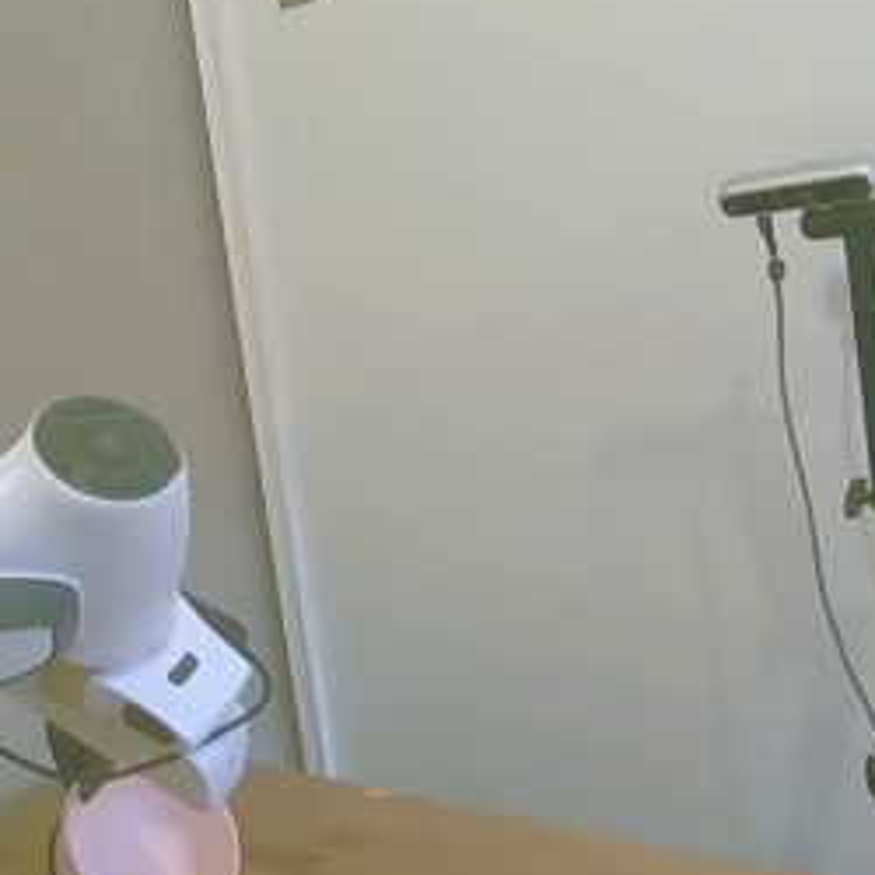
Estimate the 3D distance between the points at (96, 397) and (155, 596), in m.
0.104
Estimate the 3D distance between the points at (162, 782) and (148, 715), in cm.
8.8
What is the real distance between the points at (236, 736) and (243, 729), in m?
0.008
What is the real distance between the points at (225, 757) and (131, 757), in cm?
6.7
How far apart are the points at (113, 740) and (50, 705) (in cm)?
4.5
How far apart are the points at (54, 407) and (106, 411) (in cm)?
2.4
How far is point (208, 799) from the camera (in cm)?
79.2
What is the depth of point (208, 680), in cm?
75.4
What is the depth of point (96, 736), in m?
0.815
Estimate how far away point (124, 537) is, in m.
0.644
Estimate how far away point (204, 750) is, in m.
0.762
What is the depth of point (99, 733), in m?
0.810
